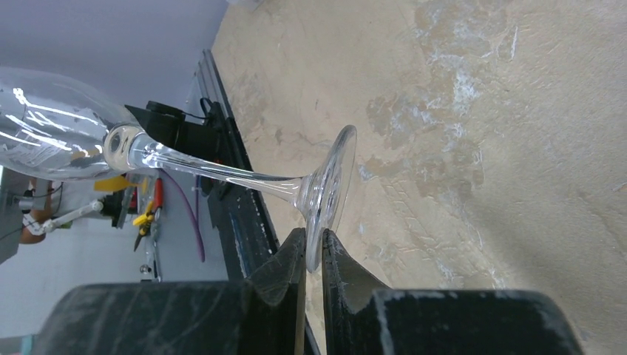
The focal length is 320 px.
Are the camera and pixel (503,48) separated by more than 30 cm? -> No
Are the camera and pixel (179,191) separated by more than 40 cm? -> Yes
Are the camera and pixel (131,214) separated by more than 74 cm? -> Yes
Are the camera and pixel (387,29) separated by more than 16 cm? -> Yes
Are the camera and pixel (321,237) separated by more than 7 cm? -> Yes
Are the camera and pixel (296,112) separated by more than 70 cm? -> No
